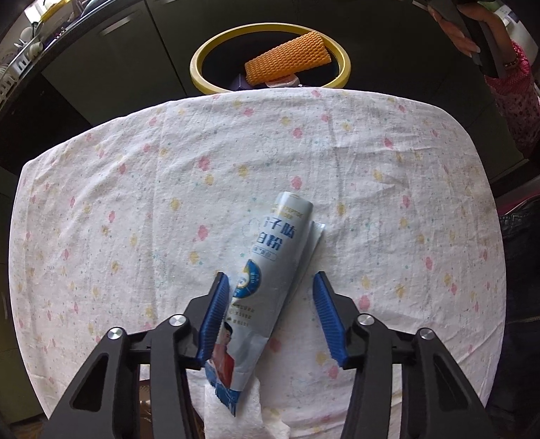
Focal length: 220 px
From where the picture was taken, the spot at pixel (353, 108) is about 0.159m away.
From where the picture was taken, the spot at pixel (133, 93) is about 0.549m away.
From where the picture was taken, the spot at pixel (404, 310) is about 0.118m away.
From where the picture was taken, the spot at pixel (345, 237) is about 0.131m away.
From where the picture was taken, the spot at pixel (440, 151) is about 0.150m away.
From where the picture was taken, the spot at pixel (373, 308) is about 0.119m away.
